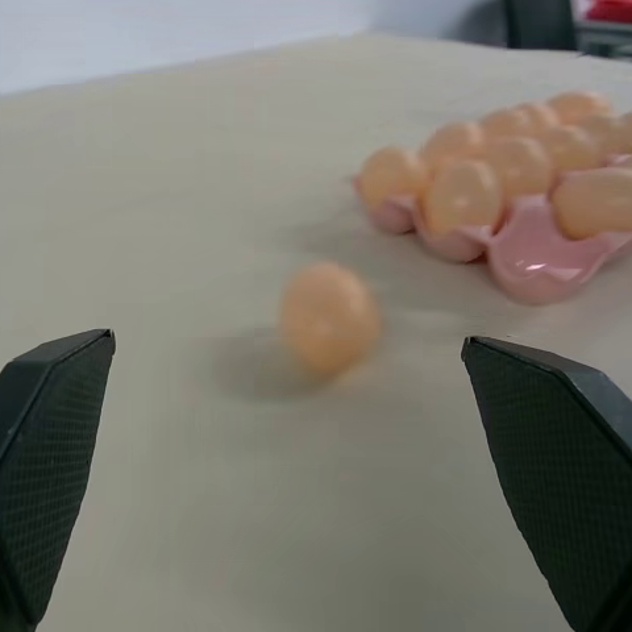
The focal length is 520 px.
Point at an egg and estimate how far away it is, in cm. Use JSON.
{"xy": [610, 198], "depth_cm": 26.1}
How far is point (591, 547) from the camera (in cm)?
6.5
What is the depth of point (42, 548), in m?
0.069
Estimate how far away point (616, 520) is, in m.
0.062
